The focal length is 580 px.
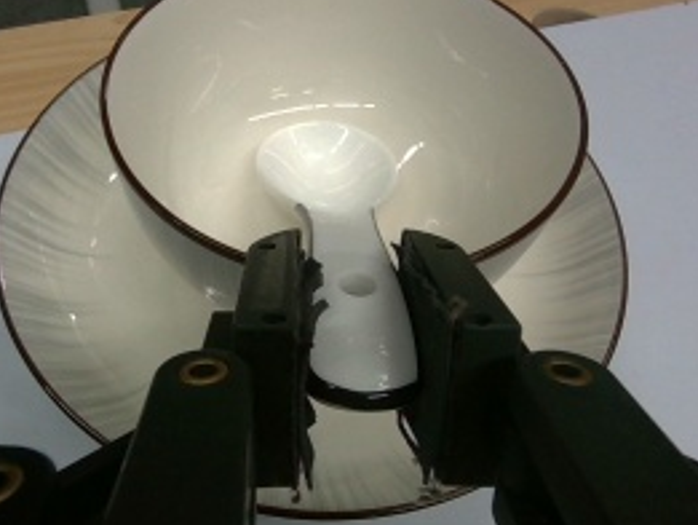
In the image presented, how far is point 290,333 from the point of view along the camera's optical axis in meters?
0.074

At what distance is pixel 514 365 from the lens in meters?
0.077

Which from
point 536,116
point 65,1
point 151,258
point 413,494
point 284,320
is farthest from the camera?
point 65,1

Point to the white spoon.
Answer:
(338,229)

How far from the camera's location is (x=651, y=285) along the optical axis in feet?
0.688

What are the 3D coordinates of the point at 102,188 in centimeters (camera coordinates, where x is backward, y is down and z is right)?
(-17.9, -2.3, -7.9)

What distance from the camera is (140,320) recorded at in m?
0.160

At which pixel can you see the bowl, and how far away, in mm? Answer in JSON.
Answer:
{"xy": [172, 103], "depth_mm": 152}

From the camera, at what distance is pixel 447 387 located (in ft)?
0.258

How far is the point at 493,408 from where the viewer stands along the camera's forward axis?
0.261 feet

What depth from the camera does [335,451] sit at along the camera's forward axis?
0.146 metres

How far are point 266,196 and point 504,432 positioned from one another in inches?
4.38

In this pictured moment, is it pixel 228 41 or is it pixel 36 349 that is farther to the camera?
pixel 228 41

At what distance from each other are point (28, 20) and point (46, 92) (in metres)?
1.228

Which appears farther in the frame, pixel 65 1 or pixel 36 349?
pixel 65 1

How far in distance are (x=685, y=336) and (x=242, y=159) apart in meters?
0.155

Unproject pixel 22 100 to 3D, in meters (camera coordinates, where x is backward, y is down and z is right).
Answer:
(-0.246, -0.072, -0.146)

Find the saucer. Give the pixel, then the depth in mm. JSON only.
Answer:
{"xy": [44, 274], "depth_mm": 153}

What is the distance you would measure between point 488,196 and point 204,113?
8.4 cm

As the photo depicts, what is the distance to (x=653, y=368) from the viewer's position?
191 mm
